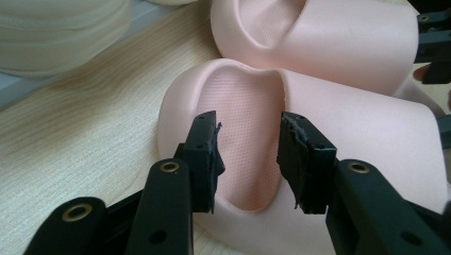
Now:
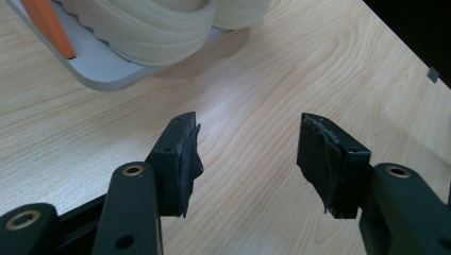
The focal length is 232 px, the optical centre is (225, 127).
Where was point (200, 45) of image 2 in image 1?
[111, 36]
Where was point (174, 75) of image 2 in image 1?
[88, 84]
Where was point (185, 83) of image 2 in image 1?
[105, 94]
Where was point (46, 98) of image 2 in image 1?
out of view
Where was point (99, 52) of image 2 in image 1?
out of view
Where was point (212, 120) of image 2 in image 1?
[147, 147]
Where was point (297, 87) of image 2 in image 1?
hidden
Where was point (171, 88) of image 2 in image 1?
[82, 105]
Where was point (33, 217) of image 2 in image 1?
on the gripper
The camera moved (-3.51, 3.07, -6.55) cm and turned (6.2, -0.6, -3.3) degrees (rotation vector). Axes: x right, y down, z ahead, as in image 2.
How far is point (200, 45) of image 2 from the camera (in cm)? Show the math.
In image 1: (111, 36)
Lens distortion: small
Corrected for the turn = (111, 36) rotated by (-6.2, 0.6, 3.3) degrees = (123, 58)
Disparity in x = 123 - 200 = -77 px
Pixels from centre = 123 - 225 = -102 px
Depth = (focal length * move right - pixels from centre * move ahead) / disparity = (232 * (-3.51) - (-102) * (-6.55)) / (-77) = (-814.32 - 668.1) / (-77) = -1482.42 / (-77) = 19.3 cm
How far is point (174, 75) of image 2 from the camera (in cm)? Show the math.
In image 1: (88, 84)
Lens distortion: small
Corrected for the turn = (88, 84) rotated by (-6.2, 0.6, 3.3) degrees = (95, 102)
Disparity in x = 95 - 174 = -79 px
Pixels from centre = 95 - 225 = -130 px
Depth = (focal length * move right - pixels from centre * move ahead) / disparity = (232 * (-3.51) - (-130) * (-6.55)) / (-79) = (-814.32 - 851.5) / (-79) = -1665.82 / (-79) = 21.1 cm
